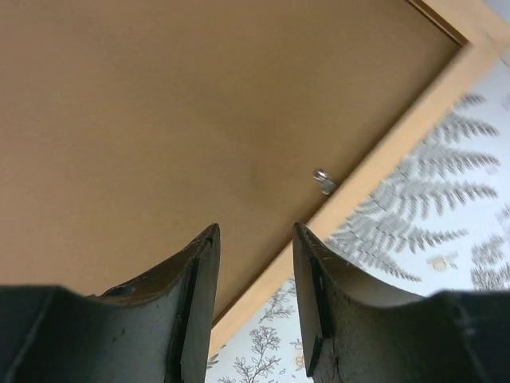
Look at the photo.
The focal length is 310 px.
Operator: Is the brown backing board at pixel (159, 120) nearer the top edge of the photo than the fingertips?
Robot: yep
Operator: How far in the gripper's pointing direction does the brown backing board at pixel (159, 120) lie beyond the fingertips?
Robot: approx. 8.7 centimetres
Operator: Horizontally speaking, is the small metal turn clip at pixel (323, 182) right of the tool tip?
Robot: yep
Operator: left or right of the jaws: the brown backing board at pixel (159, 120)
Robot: left
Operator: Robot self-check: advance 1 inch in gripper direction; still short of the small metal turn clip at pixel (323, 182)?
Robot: yep
